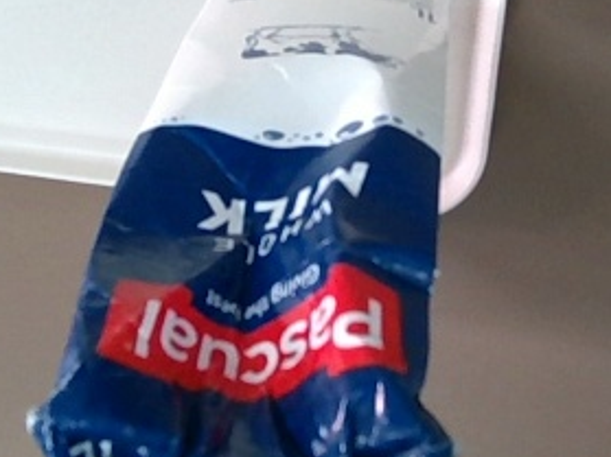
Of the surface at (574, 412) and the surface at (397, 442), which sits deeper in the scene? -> the surface at (574, 412)
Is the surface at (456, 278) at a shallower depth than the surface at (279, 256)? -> no
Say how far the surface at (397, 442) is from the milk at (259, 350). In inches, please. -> 1.2 inches
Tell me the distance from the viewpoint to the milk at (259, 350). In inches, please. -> 5.4 inches
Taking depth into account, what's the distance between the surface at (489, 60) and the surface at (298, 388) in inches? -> 8.1 inches
